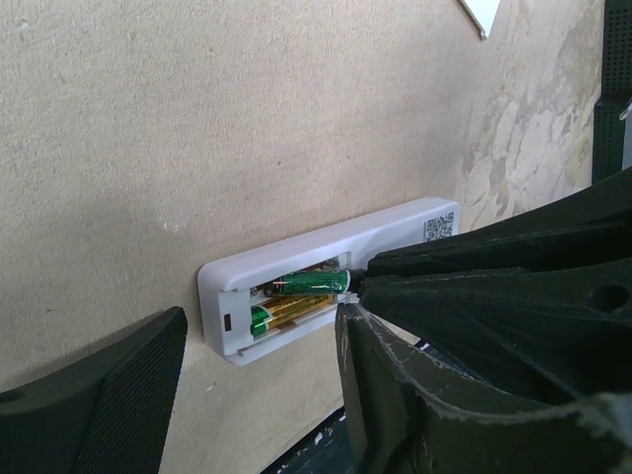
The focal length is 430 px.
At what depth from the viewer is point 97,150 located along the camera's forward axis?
0.392 feet

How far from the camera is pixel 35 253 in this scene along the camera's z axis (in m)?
0.11

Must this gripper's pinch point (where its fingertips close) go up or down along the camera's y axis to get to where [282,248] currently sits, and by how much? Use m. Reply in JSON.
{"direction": "up", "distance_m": 0.021}

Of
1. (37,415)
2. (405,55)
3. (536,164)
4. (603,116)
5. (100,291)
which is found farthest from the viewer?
(603,116)

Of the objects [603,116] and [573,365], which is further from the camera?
[603,116]

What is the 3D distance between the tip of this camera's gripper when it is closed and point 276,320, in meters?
0.01

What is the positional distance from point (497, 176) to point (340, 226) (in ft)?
0.56

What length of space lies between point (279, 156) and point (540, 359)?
11.6 centimetres

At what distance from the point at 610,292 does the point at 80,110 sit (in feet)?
0.50

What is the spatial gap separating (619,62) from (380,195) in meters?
0.33

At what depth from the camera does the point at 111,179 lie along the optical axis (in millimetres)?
124

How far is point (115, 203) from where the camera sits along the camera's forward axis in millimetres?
126

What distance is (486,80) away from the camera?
0.876ft

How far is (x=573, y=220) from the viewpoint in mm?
138

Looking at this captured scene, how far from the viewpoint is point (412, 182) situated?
235mm

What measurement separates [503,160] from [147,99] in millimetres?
258

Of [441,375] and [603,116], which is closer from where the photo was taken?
[441,375]

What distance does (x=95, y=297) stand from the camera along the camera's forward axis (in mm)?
128

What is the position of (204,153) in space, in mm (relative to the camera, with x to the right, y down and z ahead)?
(-38, -29, 144)

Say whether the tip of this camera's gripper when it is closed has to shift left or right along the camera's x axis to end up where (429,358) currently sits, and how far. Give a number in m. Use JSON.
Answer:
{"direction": "right", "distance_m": 0.043}

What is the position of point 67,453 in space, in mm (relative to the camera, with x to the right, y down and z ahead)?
(-41, 36, 67)

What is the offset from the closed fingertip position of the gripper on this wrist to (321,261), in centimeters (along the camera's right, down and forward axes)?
(1.9, -1.6, 2.1)

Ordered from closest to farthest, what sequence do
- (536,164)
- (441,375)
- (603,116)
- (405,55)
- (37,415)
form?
(37,415) → (441,375) → (405,55) → (536,164) → (603,116)

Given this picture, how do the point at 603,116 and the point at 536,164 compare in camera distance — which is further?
the point at 603,116

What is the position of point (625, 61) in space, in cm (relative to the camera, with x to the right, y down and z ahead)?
(27.7, -15.7, 39.7)

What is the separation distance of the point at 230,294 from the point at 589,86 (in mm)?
407

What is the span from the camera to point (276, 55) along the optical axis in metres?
0.16
